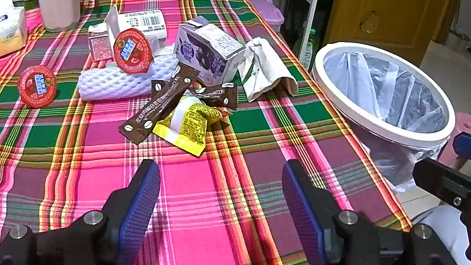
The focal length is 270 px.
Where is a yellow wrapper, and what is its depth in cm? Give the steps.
Location: (189, 127)
Opposite edges: (174, 146), (200, 100)
Size in the image = sqrt((200 - 174)**2 + (146 - 100)**2) = 53 px
True size ~ 4.6 cm
Distance from the camera = focal length * true size / size in the image = 270 * 4.6 / 53 = 23.4 cm
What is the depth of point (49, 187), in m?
0.177
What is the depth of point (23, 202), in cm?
15.9
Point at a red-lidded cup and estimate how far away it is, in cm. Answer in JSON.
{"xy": [133, 51], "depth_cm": 25.3}
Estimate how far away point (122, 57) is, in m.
0.260
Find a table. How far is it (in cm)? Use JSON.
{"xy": [6, 182], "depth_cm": 16.8}
